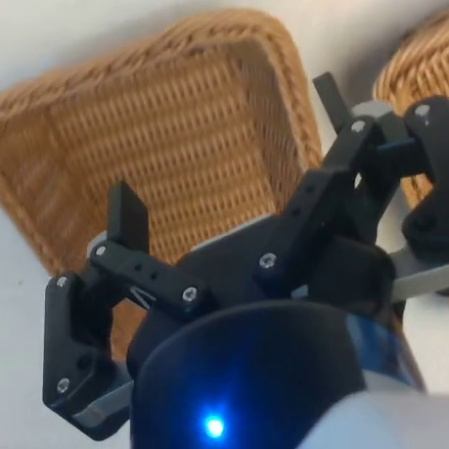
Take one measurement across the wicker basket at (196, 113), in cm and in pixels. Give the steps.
True span ~ 19.7 cm
Edges: (4, 207), (307, 91)
Apparent span = sqrt((307 - 4)**2 + (207 - 91)**2) = 324 px
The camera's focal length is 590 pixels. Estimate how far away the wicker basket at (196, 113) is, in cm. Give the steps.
Distance = focal length * true span / apparent span = 590 * 19.7 / 324 = 35.9 cm
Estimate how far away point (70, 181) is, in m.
0.428
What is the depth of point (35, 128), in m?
0.391
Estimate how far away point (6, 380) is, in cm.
60.7
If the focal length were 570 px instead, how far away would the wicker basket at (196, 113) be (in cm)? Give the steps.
Distance = focal length * true span / apparent span = 570 * 19.7 / 324 = 34.7 cm
